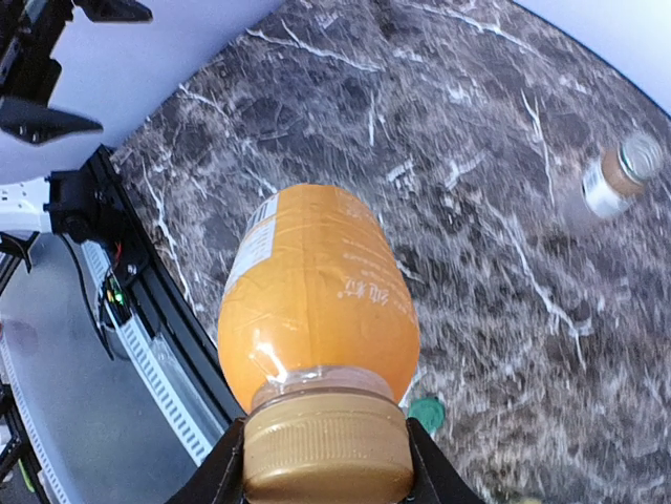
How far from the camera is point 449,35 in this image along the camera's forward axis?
1.514 feet

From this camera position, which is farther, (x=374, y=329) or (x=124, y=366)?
(x=124, y=366)

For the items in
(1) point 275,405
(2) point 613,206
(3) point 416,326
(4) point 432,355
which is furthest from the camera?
(4) point 432,355

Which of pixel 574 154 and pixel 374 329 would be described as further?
pixel 574 154

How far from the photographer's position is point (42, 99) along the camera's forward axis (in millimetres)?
207

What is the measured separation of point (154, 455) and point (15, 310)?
48.0cm

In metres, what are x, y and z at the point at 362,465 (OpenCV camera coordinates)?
(0.007, 0.043, 0.064)

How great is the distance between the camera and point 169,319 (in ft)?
1.50

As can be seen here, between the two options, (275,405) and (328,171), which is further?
(328,171)

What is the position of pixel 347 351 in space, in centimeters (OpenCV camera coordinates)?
(0.5, 2.4, 8.6)

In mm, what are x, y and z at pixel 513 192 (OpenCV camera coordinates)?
(223, -71, 385)

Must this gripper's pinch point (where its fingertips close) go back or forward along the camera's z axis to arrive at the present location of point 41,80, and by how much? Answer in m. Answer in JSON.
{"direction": "forward", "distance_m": 0.104}

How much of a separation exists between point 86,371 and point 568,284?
696mm

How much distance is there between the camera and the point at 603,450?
283 millimetres

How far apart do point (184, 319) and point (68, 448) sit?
363 mm

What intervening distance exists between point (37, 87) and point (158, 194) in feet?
1.06

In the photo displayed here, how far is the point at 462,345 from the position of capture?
360 millimetres

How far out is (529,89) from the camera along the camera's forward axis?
0.41 metres

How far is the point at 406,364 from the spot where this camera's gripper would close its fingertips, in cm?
3.1

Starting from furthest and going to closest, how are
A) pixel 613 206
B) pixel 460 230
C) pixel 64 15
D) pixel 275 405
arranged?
pixel 460 230 → pixel 613 206 → pixel 64 15 → pixel 275 405

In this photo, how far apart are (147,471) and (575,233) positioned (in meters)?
0.64

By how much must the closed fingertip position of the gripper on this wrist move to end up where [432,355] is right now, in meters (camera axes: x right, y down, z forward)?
(0.115, 0.058, 0.272)

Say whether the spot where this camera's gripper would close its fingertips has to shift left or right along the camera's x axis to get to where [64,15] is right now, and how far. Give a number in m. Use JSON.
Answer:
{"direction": "left", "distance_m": 0.214}

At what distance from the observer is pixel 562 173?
37.3 cm

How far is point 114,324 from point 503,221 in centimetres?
55.8

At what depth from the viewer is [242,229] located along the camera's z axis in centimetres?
46.1

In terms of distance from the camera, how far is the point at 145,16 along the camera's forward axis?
207 millimetres
